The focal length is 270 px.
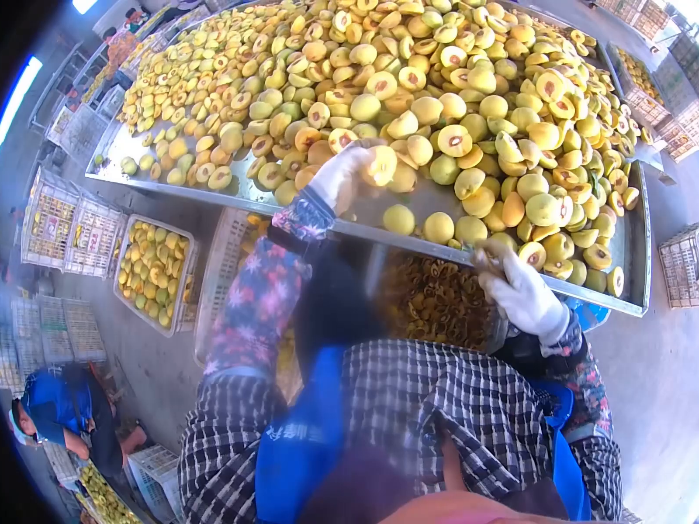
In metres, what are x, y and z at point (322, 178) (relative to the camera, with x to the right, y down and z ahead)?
(-0.035, -0.103, 0.322)

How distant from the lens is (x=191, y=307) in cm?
87.1

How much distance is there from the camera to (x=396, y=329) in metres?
0.67

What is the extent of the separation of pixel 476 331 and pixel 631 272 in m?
0.45

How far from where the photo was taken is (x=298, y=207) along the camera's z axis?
324 mm

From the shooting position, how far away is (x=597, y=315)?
18.55 inches

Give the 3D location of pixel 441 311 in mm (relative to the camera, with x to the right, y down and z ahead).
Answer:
(237, 129, 663)

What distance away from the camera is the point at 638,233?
1.168 ft

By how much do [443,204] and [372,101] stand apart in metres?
0.26

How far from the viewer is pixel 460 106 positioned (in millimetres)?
423

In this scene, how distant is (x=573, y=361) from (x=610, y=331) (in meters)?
0.83

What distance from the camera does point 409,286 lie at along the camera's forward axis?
0.71 meters

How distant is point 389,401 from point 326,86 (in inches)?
26.48

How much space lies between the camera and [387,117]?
1.648 feet

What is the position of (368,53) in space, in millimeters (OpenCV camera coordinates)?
(23, -485, 486)

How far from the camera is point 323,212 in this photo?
1.099 feet

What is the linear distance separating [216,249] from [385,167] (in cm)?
63.3

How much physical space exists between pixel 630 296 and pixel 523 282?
417 mm
